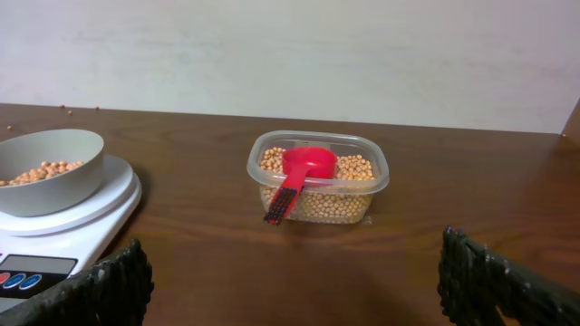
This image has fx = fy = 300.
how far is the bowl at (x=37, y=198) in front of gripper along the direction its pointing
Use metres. Around 0.156 m.
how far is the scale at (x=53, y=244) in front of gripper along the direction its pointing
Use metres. Around 0.148 m.
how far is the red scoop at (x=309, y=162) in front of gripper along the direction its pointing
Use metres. Around 0.245 m.
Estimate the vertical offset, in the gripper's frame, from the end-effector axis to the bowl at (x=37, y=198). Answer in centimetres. Down by 7.1 cm.
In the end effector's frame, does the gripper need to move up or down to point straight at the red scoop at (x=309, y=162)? Down.
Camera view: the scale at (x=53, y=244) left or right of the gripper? Left.
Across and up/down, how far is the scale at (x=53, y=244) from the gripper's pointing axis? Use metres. Left by 0.226 m; down by 0.118 m.
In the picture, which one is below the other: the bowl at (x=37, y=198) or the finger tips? The finger tips.
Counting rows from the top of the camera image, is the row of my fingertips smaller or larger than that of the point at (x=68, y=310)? Smaller.
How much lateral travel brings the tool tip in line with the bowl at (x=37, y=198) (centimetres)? Left by 23.0 cm.
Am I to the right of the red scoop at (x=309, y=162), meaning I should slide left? No.
